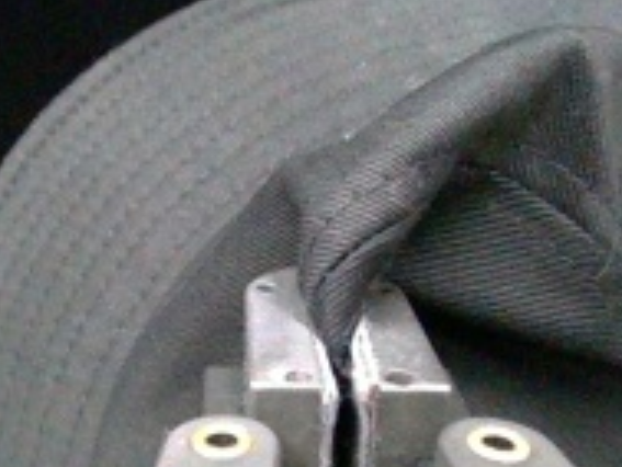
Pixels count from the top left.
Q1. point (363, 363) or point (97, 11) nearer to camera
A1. Point (363, 363)

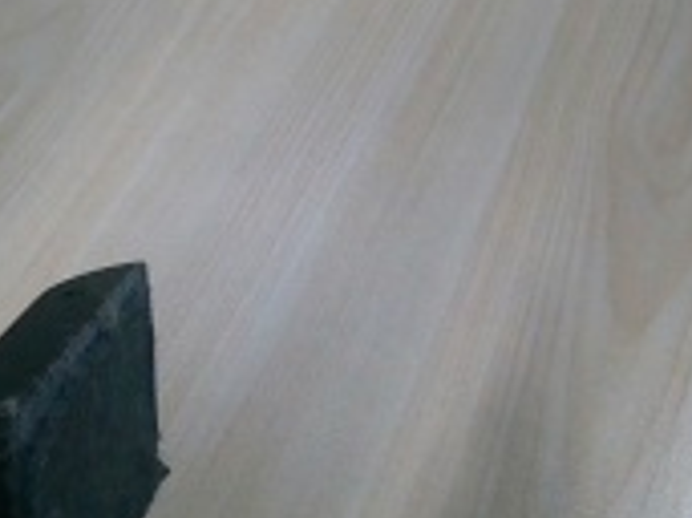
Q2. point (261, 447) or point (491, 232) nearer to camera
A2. Point (261, 447)

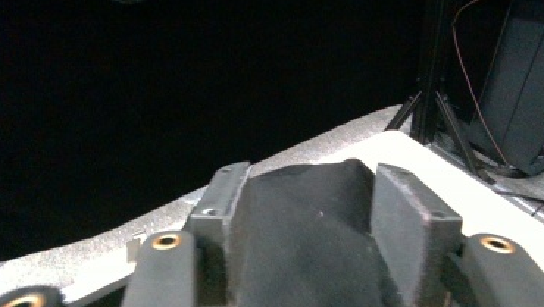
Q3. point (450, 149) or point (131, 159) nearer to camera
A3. Point (131, 159)

